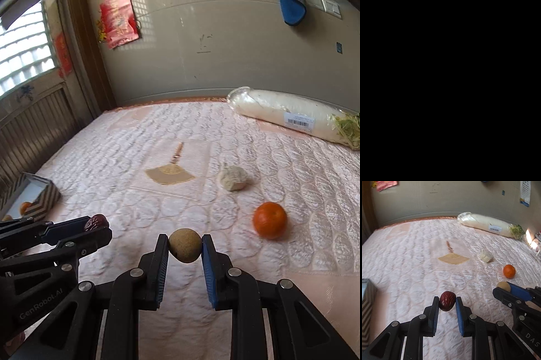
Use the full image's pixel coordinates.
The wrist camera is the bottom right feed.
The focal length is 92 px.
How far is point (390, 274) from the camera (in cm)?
18.9
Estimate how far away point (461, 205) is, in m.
0.514
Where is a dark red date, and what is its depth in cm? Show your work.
Position in the image: (447, 302)
Endpoints: (443, 311), (450, 291)
Size in the image = sqrt((450 - 443)**2 + (311 - 291)**2) = 21 px
Physical size ~ 2.8 cm
Depth = focal length * physical size / size in the image = 92 * 2.8 / 21 = 12.3 cm
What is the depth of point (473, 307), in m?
0.152
